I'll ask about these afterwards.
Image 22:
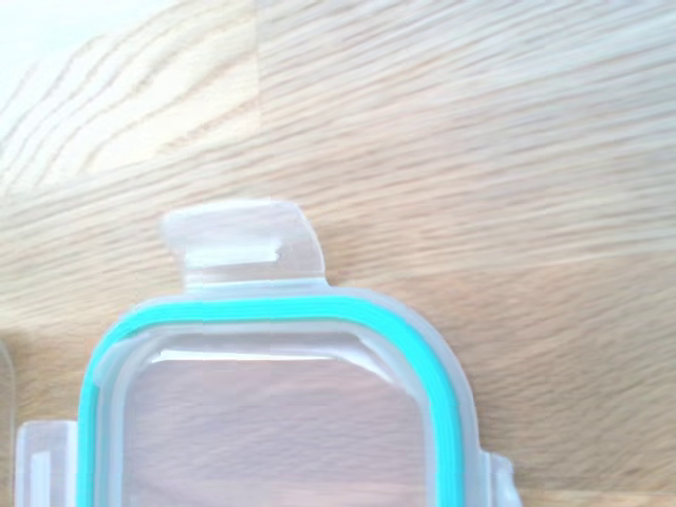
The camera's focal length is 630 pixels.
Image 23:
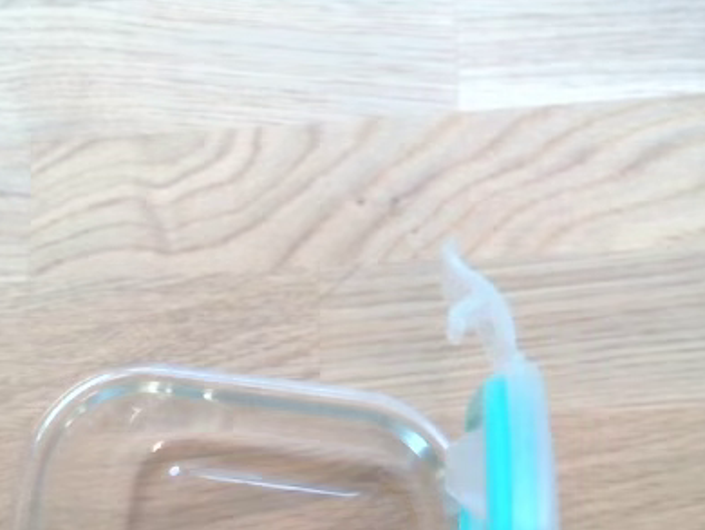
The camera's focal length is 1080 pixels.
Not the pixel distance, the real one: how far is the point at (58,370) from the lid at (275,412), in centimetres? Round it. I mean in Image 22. About 9 cm
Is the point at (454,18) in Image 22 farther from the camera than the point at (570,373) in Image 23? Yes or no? No
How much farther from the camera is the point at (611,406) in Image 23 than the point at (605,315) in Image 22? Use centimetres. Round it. 20 cm
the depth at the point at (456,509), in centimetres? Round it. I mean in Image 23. About 34 cm
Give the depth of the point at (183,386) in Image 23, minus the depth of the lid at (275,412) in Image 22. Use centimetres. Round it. 18 cm
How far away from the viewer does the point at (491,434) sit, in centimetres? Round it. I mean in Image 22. About 15 cm
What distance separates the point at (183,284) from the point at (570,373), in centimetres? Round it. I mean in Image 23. About 13 cm
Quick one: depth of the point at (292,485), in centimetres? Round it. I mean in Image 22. About 17 cm
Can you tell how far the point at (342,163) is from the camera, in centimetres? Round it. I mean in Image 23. About 37 cm
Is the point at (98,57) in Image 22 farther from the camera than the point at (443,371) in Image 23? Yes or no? No
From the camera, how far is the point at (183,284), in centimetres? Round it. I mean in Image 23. About 36 cm
